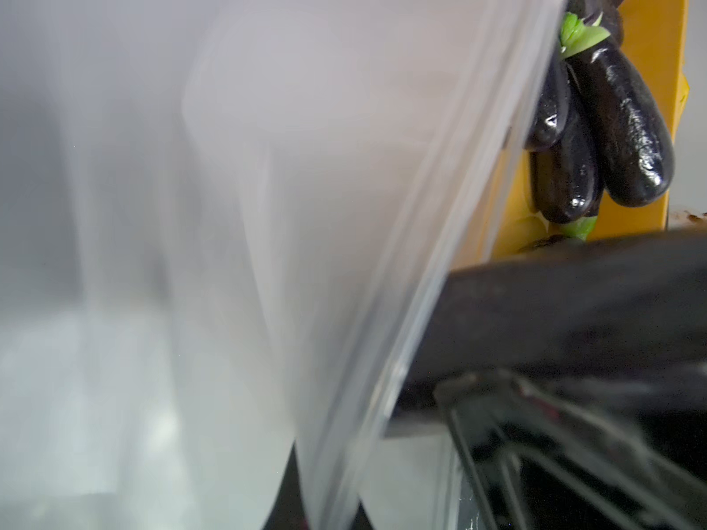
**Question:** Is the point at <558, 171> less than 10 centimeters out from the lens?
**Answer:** no

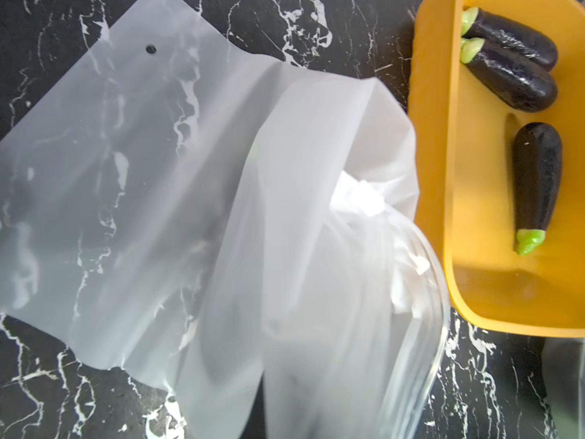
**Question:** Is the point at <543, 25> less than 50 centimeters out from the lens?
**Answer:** yes

